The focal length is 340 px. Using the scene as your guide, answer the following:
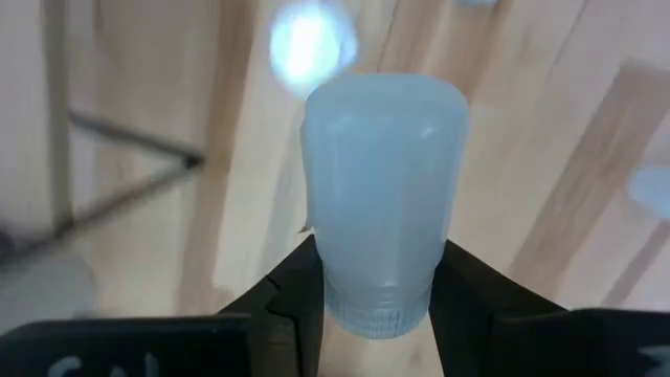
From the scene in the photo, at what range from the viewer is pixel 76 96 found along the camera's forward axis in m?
0.298

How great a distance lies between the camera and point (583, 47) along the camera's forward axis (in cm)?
23.7

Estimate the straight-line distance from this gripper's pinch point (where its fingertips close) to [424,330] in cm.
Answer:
27.2

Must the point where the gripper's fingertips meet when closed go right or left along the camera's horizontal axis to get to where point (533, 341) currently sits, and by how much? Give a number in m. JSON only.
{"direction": "right", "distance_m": 0.019}

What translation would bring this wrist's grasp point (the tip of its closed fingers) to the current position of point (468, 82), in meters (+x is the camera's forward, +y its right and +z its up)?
(0.145, 0.088, 0.102)

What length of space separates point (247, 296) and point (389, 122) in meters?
0.048

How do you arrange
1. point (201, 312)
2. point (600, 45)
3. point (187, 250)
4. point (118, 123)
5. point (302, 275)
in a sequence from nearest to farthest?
point (302, 275) < point (600, 45) < point (118, 123) < point (187, 250) < point (201, 312)

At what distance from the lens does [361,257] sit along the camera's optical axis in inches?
3.44

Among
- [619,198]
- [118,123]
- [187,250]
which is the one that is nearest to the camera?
[619,198]

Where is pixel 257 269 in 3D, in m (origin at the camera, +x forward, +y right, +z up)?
(0.339, -0.081, -0.077)

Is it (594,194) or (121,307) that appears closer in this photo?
(594,194)

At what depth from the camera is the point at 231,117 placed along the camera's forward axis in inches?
11.29

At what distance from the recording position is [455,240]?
0.301 m

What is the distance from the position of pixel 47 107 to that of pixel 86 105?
7.56 inches

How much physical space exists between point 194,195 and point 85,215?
4.92 inches

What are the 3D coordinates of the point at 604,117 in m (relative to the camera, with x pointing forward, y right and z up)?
(0.251, 0.200, 0.056)

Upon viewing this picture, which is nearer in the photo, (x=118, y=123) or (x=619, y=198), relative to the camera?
(x=619, y=198)

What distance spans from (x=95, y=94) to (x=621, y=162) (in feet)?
1.439

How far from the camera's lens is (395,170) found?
0.080m

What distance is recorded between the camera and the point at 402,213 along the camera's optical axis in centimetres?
8.3

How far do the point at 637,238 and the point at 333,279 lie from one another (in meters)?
0.312

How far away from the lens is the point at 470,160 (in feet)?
0.900

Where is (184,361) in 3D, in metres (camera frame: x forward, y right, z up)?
(0.037, -0.017, -0.018)

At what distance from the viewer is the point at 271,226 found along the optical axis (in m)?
0.319

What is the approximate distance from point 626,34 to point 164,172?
0.379m

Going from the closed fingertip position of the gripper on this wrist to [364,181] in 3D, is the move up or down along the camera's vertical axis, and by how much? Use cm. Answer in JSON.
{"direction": "up", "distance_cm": 2.2}

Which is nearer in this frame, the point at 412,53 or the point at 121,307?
the point at 412,53
